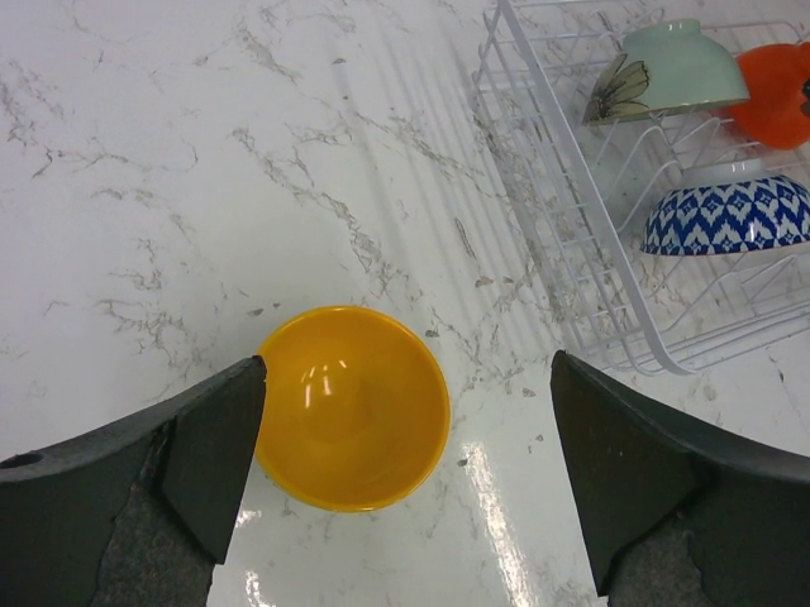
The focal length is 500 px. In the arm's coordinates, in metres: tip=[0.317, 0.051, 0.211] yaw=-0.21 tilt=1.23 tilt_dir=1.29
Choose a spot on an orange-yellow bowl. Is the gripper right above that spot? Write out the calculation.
Orange-yellow bowl: at (356, 423)
Going straight down, the gripper lands at: (358, 426)
Error right in the image ≈ 0.000 m
Error up in the image ≈ 0.002 m
Image right, in the arm's axes = (cos(yaw), sin(yaw)) = (cos(-0.21), sin(-0.21)) = (0.978, -0.208)
Image up, in the arm's axes = (-sin(yaw), cos(yaw)) = (0.208, 0.978)
Move = error right · image right + error up · image up = 0.000 · (0.978, -0.208) + 0.002 · (0.208, 0.978) = (0.000, 0.002) m
Target = tip + move = (0.317, 0.051) + (0.000, 0.002) = (0.317, 0.053) m
Length of the move = √(0.000² + 0.002²) = 0.002 m
Lined up (within 0.02 m)? 0.002 < 0.02, so yes
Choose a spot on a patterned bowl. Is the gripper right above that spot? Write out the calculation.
Patterned bowl: at (735, 208)
Going straight down, the gripper lands at: (358, 426)
Error right in the image ≈ 0.234 m
Error up in the image ≈ 0.134 m
Image right, in the arm's axes = (cos(yaw), sin(yaw)) = (cos(-0.21), sin(-0.21)) = (0.978, -0.208)
Image up, in the arm's axes = (-sin(yaw), cos(yaw)) = (0.208, 0.978)
Move = error right · image right + error up · image up = 0.234 · (0.978, -0.208) + 0.134 · (0.208, 0.978) = (0.257, 0.082) m
Target = tip + move = (0.317, 0.051) + (0.257, 0.082) = (0.574, 0.133) m
Length of the move = √(0.257² + 0.082²) = 0.270 m
Lined up (within 0.02 m)? 0.270 ≥ 0.02, so no
